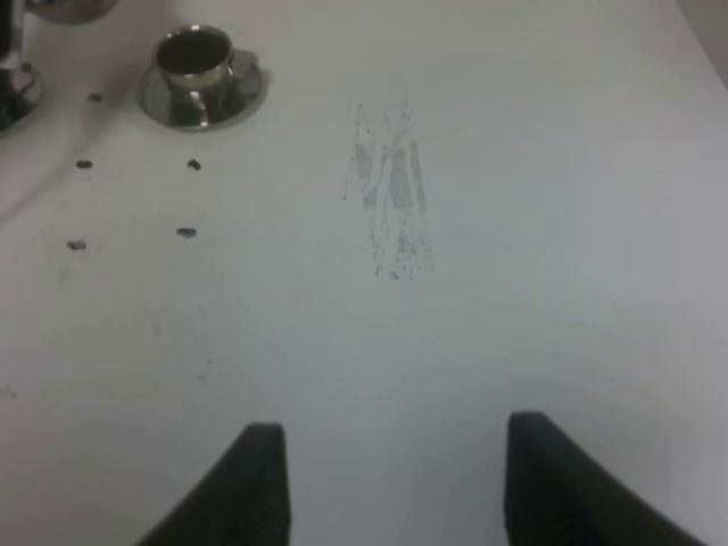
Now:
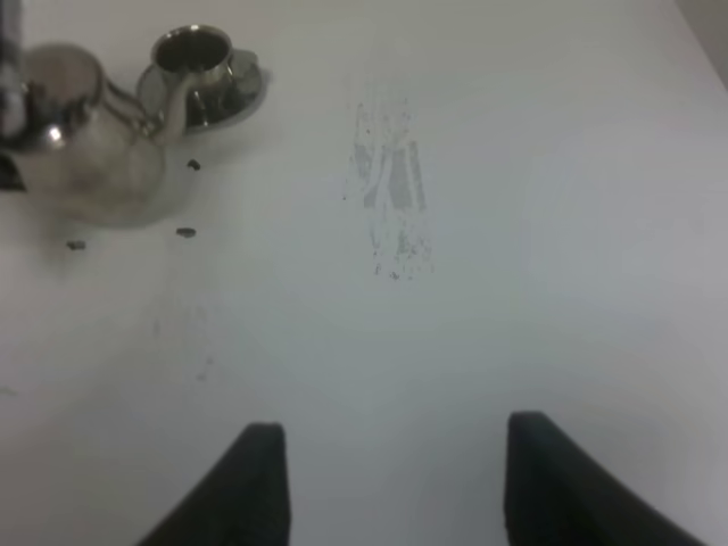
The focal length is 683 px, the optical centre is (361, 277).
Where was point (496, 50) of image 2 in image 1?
[497, 50]
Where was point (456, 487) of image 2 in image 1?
[455, 487]
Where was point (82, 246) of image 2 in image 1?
[82, 246]
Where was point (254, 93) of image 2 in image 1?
[254, 94]
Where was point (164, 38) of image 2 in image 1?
[165, 38]
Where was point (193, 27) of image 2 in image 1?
[194, 27]
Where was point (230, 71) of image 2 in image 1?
[230, 71]
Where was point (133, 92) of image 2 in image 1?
[134, 93]
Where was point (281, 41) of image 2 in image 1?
[282, 41]
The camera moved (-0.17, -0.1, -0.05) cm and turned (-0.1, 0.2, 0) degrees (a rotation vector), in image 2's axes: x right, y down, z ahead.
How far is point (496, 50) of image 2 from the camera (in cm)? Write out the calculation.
In image 1: (497, 50)
Lens distortion: small
Without the rotation = (497, 50) rotated by (0.1, -0.2, 0) degrees = (495, 49)
Disparity in x = 495 - 496 = -1 px, too small to triangulate
Depth ≈ 55.0 cm
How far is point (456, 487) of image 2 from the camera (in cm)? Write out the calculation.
In image 1: (455, 487)
Lens distortion: small
Without the rotation = (455, 487) rotated by (0.1, -0.2, 0) degrees = (453, 486)
Disparity in x = 453 - 456 = -3 px, too small to triangulate
Depth ≈ 34.9 cm
